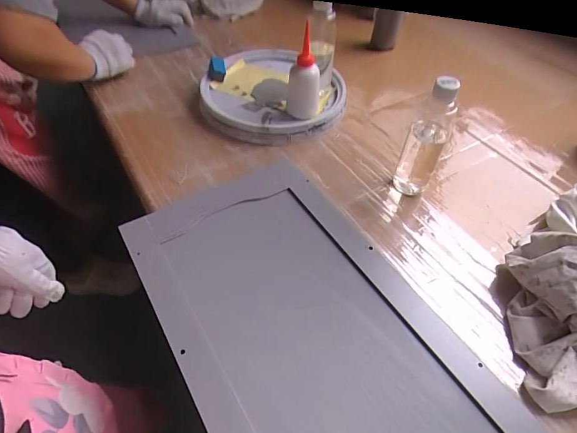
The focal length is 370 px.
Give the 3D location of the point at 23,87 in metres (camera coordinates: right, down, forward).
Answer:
(-0.548, -0.266, 0.770)

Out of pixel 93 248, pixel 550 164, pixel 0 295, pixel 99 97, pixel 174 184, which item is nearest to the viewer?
pixel 0 295

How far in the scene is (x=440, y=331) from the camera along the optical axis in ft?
1.499

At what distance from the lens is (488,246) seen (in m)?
0.552

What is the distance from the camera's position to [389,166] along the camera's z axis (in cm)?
67.0

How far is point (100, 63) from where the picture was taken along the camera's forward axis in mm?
785

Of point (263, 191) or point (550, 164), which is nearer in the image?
point (263, 191)

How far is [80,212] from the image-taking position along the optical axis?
3.969 feet

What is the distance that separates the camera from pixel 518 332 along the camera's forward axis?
46.0 centimetres

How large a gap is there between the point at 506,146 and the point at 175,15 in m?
0.872

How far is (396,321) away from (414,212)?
0.238 m

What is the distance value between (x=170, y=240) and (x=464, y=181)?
1.740 ft

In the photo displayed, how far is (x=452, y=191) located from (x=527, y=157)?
0.150 meters

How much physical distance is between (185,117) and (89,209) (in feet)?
2.121

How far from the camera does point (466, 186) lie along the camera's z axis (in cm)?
69.0

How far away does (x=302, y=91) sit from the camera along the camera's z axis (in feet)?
2.254

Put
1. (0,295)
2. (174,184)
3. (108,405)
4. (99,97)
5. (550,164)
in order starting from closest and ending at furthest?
(0,295)
(108,405)
(174,184)
(550,164)
(99,97)

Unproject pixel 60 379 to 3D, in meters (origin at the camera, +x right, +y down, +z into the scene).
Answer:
(-0.296, 0.211, 0.483)

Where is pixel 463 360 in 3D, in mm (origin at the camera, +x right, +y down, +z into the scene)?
(202, 166, 432)

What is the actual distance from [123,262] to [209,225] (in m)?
0.872

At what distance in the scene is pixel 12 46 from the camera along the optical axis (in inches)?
23.34

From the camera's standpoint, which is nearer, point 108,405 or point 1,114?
point 108,405

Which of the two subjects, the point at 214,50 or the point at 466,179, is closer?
the point at 466,179
